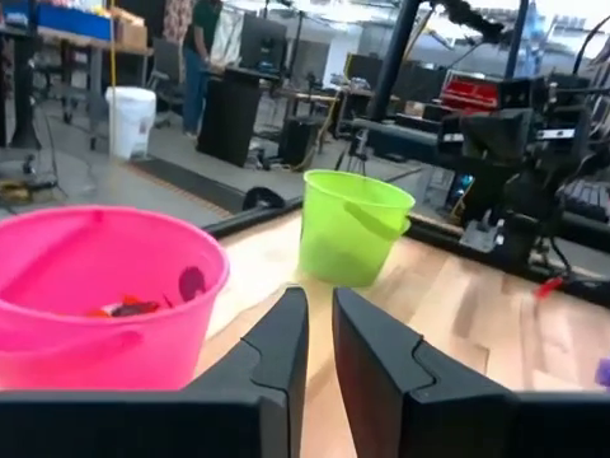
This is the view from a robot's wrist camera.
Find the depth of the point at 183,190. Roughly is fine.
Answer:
Estimated at 338 centimeters.
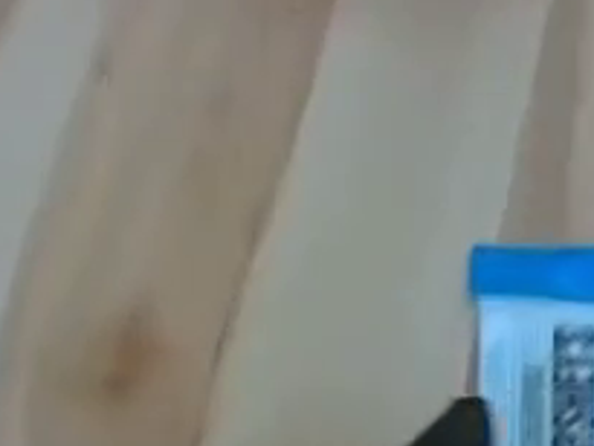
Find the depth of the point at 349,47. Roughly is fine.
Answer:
Estimated at 20 centimeters.
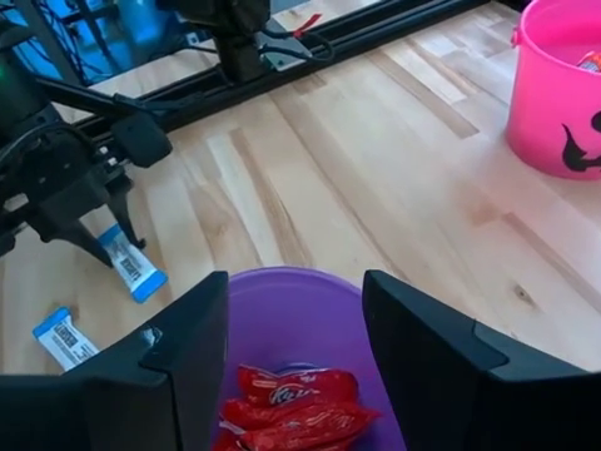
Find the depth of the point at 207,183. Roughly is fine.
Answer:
Estimated at 44 centimeters.
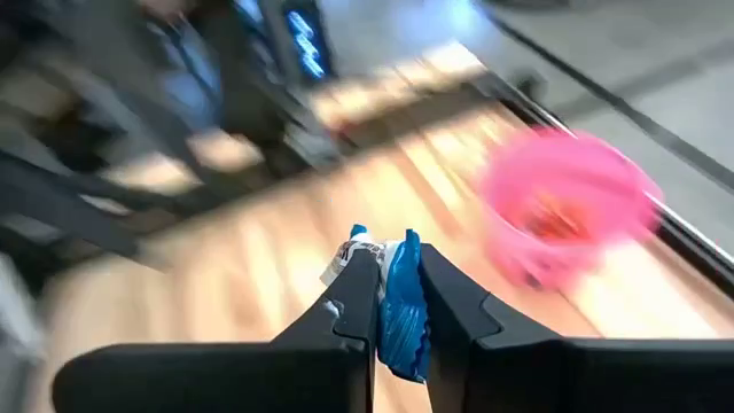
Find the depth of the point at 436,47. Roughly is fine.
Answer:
Estimated at 230 centimeters.
